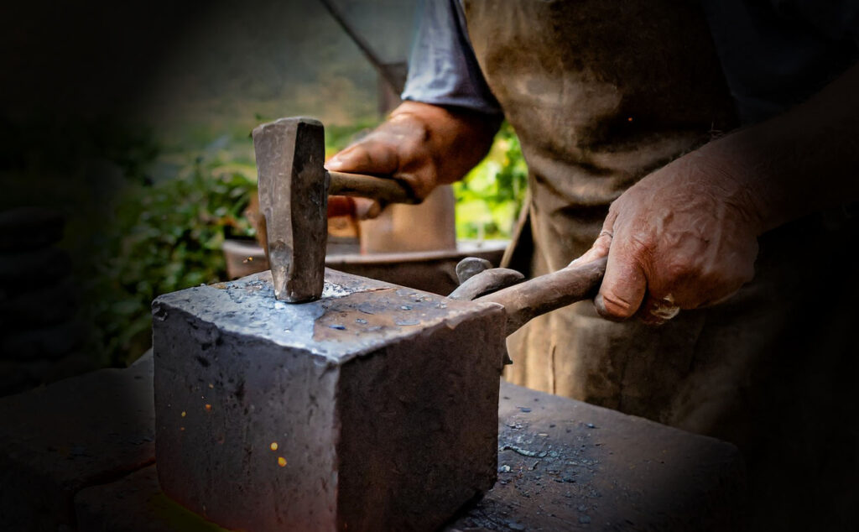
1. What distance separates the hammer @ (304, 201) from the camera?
around 0.599 m
